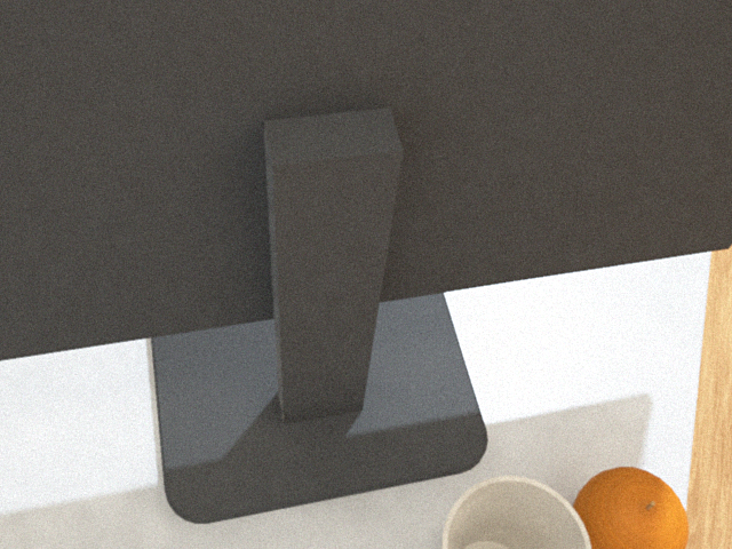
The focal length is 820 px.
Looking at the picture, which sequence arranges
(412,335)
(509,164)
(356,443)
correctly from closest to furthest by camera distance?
1. (509,164)
2. (356,443)
3. (412,335)

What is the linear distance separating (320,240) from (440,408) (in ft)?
0.754

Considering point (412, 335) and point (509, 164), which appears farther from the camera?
point (412, 335)

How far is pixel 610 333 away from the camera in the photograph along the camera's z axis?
63.0 centimetres

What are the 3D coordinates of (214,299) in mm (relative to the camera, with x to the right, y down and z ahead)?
(-84, 14, 460)

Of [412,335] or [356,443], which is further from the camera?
[412,335]

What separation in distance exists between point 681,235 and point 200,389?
33.5cm

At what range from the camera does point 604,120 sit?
0.401 m

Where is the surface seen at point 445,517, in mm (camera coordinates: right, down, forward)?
(53, 161, 545)

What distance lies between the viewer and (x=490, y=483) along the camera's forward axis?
18.55 inches

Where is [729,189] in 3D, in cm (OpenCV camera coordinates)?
(21.4, -5.0, 48.1)

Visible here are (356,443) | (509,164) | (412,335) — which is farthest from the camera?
(412,335)

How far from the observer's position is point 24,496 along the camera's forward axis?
1.753 feet

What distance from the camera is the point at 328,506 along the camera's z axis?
1.784ft

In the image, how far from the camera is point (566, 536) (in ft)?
1.558

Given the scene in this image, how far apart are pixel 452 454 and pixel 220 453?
156 millimetres

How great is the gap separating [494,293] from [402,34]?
1.135ft

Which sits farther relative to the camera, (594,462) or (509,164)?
(594,462)

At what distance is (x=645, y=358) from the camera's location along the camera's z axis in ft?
2.036

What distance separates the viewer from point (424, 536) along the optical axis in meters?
0.537

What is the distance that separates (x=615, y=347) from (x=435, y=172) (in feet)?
0.946

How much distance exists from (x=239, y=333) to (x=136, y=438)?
10.1 centimetres

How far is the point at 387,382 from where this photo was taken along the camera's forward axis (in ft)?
1.917
